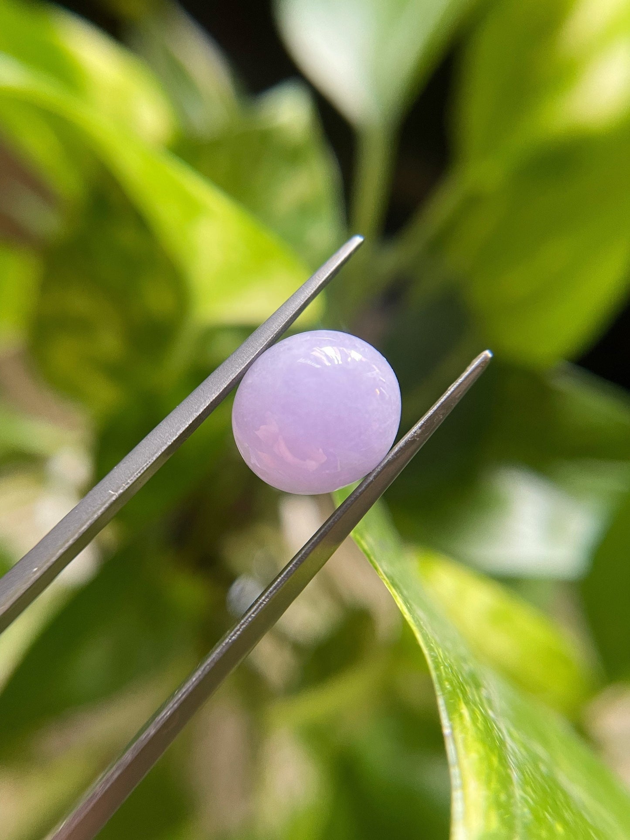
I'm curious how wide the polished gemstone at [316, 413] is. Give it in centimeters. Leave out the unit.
1.0
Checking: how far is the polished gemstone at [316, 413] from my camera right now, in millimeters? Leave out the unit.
55
